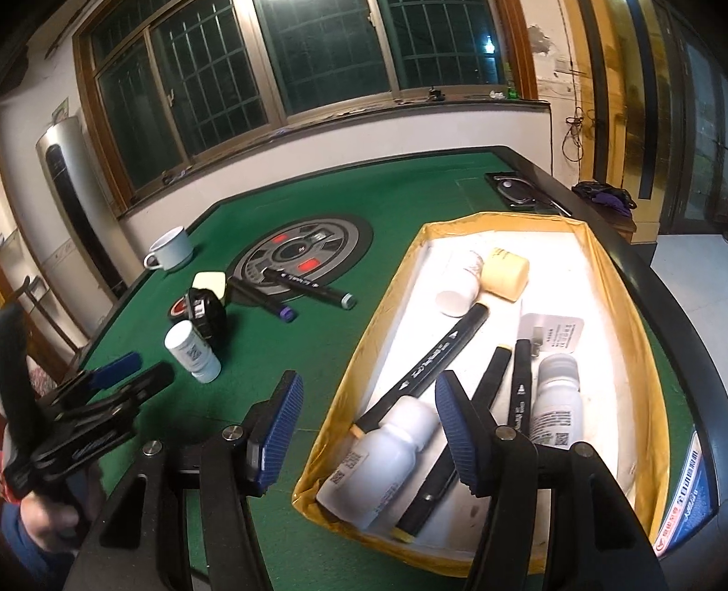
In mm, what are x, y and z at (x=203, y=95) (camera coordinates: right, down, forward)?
(-972, -1226, 1218)

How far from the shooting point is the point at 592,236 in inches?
8.07

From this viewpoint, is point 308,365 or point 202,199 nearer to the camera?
point 308,365

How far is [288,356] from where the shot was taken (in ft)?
0.812

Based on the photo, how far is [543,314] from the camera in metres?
0.165

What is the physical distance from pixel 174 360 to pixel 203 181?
149.0 cm

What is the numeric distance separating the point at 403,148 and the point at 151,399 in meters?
1.377

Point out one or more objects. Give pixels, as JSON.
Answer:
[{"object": "tray", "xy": [644, 372]}]

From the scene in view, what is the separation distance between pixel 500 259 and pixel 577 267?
103 mm

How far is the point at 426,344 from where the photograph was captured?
0.220 metres

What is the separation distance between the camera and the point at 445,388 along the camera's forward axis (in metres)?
0.101

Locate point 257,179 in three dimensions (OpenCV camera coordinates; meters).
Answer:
(-0.570, -0.624, 1.376)

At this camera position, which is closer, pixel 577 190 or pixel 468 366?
pixel 468 366

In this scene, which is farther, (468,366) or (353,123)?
(353,123)

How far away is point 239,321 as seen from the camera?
30.3cm

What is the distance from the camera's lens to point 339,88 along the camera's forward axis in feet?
3.992

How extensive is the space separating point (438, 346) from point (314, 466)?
0.387 feet

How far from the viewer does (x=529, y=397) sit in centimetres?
14.7
